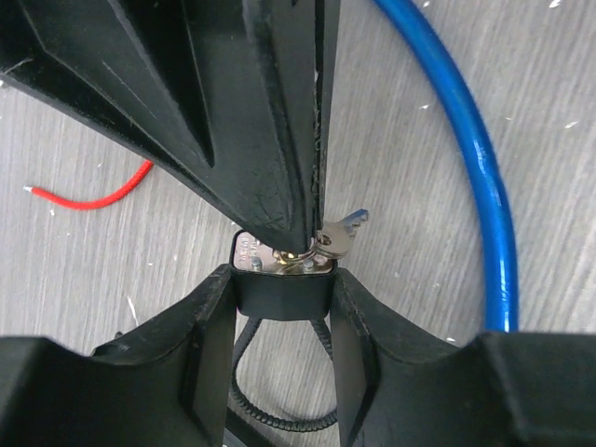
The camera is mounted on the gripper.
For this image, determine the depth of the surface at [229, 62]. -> Approximately 0.072 m.
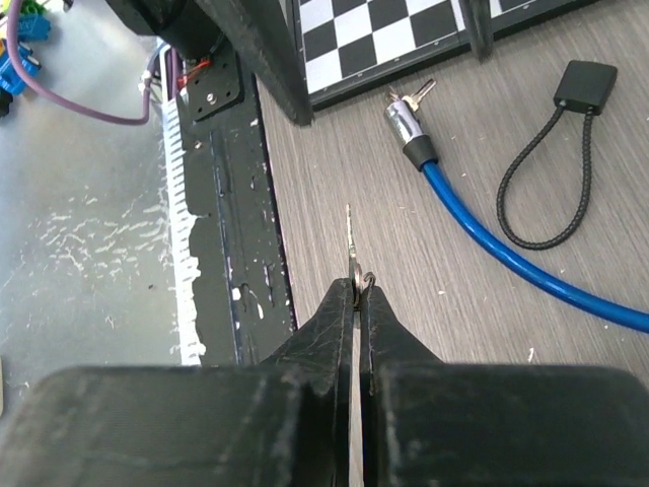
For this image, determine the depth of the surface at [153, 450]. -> Approximately 0.032 m.
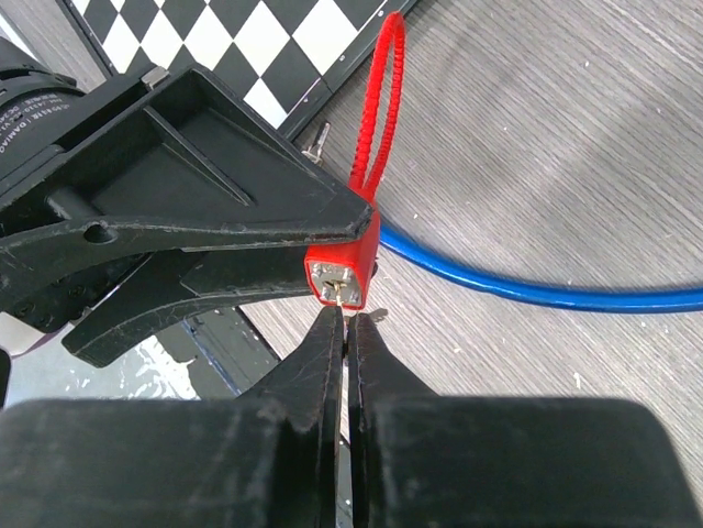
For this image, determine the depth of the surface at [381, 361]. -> Approximately 0.099 m.
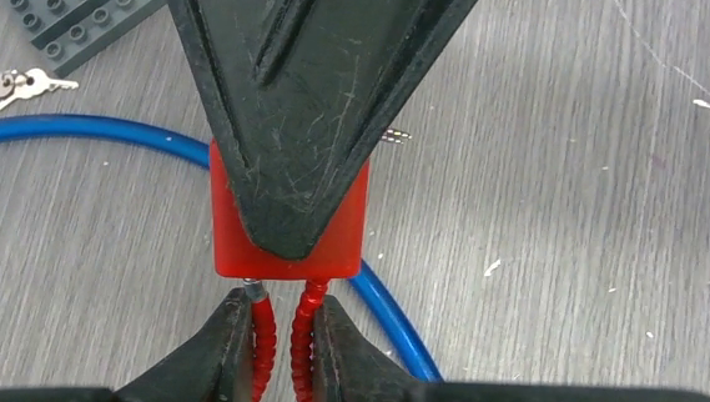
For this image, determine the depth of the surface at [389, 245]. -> Approximately 0.259 m.
